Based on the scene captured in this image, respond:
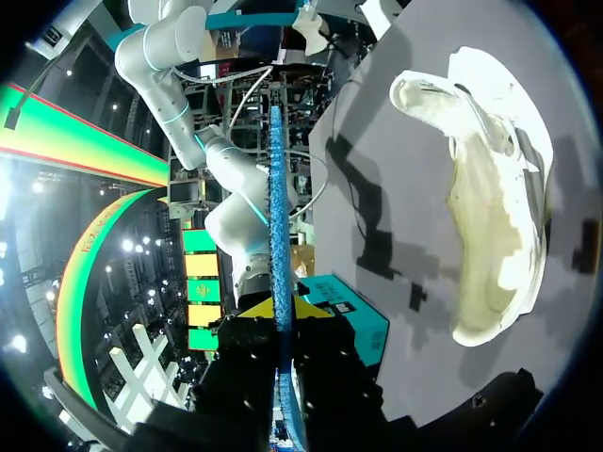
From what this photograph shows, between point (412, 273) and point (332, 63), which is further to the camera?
point (332, 63)

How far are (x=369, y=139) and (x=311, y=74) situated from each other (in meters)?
2.978

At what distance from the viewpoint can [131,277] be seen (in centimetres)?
395.1

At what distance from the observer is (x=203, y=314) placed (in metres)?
6.168

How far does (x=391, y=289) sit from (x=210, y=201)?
2372 mm

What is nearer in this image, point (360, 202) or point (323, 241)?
point (360, 202)

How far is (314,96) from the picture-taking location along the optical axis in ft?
8.091

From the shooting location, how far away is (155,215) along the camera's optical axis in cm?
526.0

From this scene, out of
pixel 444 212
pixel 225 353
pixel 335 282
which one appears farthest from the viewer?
pixel 335 282

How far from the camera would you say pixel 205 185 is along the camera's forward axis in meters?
2.240

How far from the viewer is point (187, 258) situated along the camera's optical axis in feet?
20.544

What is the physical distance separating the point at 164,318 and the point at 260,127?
650.9 cm

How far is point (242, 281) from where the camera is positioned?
0.256m

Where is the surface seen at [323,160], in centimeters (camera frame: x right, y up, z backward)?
(11.1, 25.0, -73.7)

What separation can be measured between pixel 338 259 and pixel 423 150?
0.466 meters

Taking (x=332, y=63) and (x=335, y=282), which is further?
(x=332, y=63)

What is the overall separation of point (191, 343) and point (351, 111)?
8.052 metres

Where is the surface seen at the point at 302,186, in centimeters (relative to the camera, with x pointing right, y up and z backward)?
(11.0, 52.1, -266.9)

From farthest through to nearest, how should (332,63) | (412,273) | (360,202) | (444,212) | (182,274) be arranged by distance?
(182,274)
(332,63)
(360,202)
(412,273)
(444,212)

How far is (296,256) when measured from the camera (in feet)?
11.778

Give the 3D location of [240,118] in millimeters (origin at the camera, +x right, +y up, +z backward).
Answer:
(-686, 1362, -2209)

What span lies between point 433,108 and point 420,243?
0.242m

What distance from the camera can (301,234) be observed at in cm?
491.6
